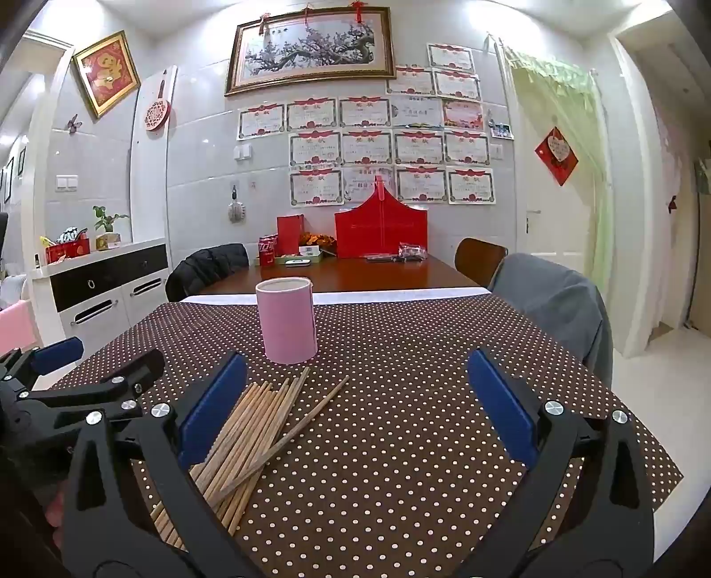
Q: Do you think pixel <189, 204> or pixel <346, 476> is closer to the camera?
a. pixel <189, 204>
b. pixel <346, 476>
A: b.
Q: Estimate the distance from the camera to pixel <145, 141>.
a. 1.20 meters
b. 2.49 meters
A: a.
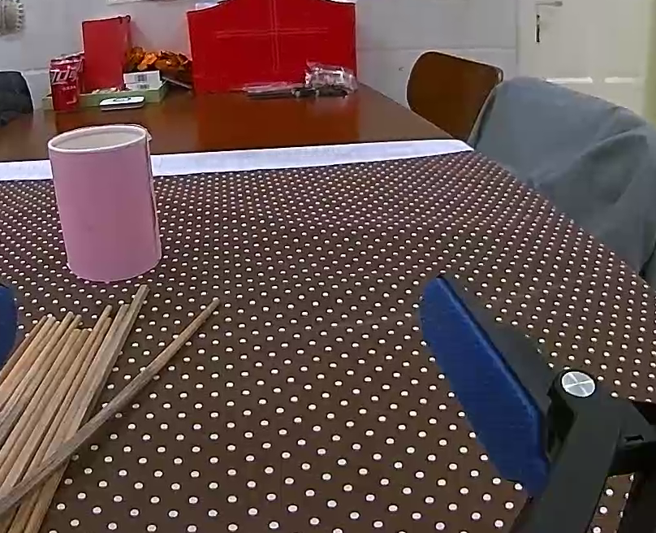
Q: Do you think pixel <184, 61> or pixel <289, 497> is closer to the camera?
a. pixel <289, 497>
b. pixel <184, 61>
A: a.
Q: Estimate the distance from the camera to pixel <528, 202>.
a. 0.50 meters
b. 0.28 meters
A: a.
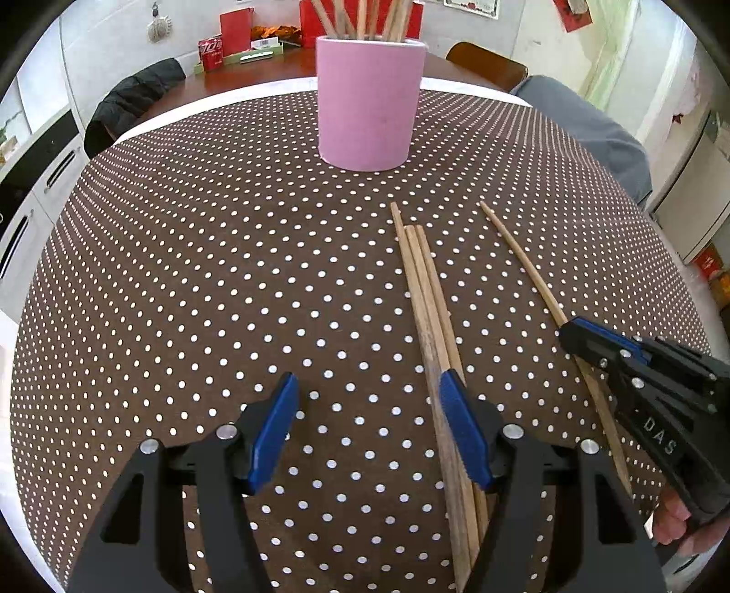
Q: Do you think pixel <479, 467> or pixel <595, 250> is closer to the camera?
a. pixel <479, 467>
b. pixel <595, 250>
A: a.
Q: Estimate the distance from the camera to pixel <458, 372>.
a. 0.88 meters
b. 0.13 meters
c. 0.25 meters
d. 0.47 meters
A: b.
